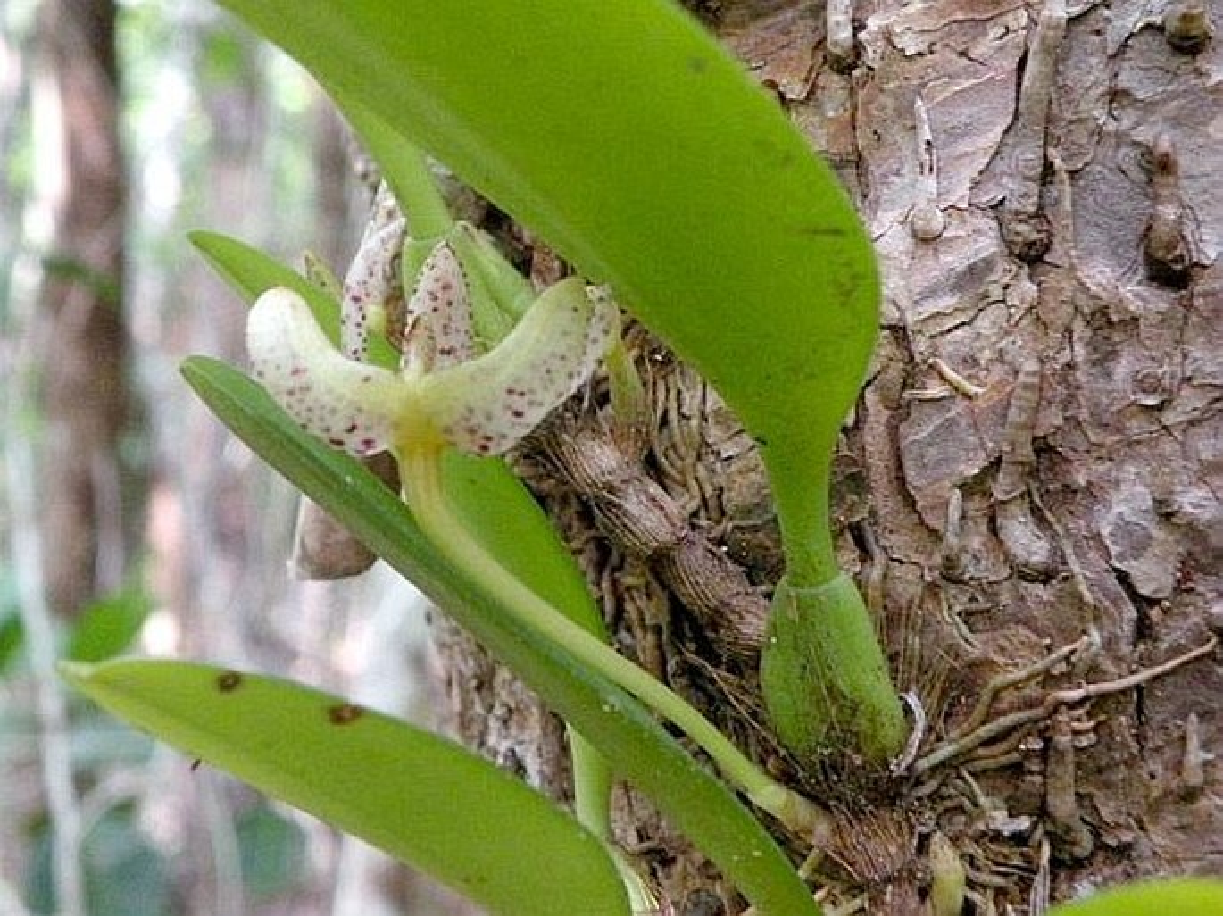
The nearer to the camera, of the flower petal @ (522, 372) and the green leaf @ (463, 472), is the flower petal.
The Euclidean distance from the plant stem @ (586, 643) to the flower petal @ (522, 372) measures 2.4 cm.
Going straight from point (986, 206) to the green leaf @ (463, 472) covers 5.3 cm.
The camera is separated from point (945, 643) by 19.0 cm.
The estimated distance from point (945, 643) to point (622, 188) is 6.0 cm.
